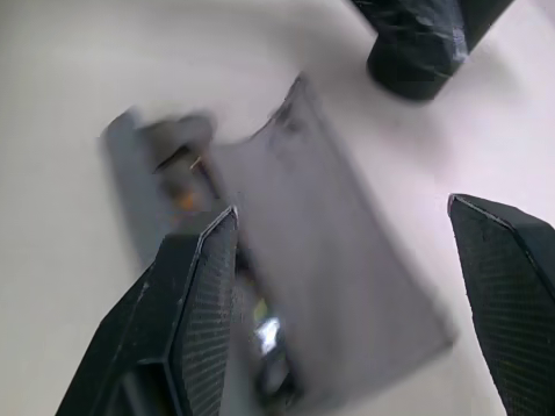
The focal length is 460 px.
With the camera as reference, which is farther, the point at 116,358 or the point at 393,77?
the point at 393,77

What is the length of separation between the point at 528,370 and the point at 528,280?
1.4 cm

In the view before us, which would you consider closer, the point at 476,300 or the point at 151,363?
the point at 151,363

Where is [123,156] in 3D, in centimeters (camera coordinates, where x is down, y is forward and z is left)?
(-2.4, 21.6, 7.1)

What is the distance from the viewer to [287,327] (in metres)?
0.200

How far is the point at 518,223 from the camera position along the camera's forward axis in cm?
7.5

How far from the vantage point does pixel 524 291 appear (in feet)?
0.228

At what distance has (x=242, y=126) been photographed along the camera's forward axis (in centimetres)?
26.6

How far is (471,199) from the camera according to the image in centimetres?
9.5

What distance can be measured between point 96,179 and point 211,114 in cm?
7.6

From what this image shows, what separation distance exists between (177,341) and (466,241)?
63 millimetres

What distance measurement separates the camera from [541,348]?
0.214 feet

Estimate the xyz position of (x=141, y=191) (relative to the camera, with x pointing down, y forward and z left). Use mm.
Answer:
(-8, 207, 61)

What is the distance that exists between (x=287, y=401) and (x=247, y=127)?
15.3 cm

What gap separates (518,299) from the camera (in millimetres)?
71

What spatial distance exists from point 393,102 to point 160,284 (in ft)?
0.938

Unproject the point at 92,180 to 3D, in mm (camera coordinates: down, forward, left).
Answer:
(-13, 223, 88)

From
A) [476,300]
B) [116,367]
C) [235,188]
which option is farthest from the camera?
[235,188]

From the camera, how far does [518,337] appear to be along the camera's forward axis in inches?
2.82

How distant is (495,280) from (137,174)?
16.6 cm

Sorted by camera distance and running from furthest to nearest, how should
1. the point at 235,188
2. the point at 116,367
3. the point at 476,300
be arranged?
the point at 235,188, the point at 476,300, the point at 116,367

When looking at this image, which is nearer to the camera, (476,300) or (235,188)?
(476,300)

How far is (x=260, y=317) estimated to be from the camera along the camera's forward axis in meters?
0.190
